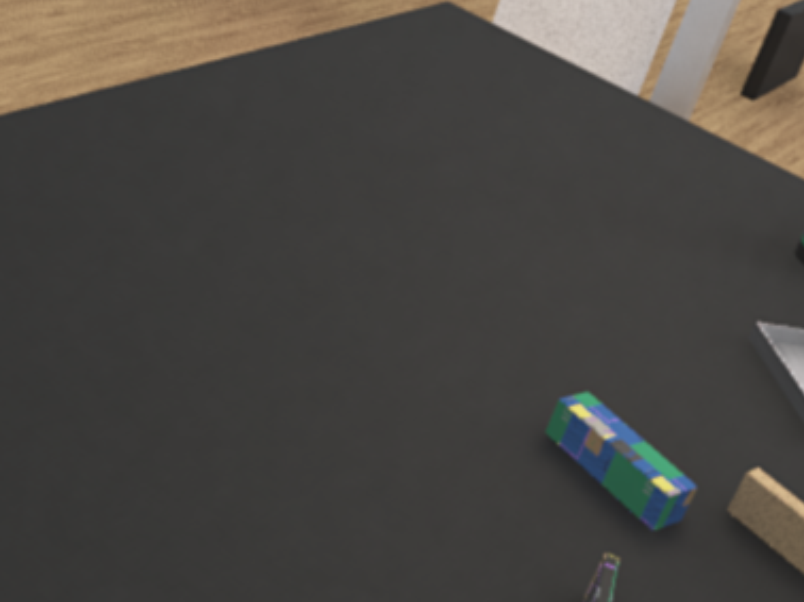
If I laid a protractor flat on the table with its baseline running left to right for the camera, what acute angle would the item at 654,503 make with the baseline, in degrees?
52

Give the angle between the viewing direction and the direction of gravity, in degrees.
61

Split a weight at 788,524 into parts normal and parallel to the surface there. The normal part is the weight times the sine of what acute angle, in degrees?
1

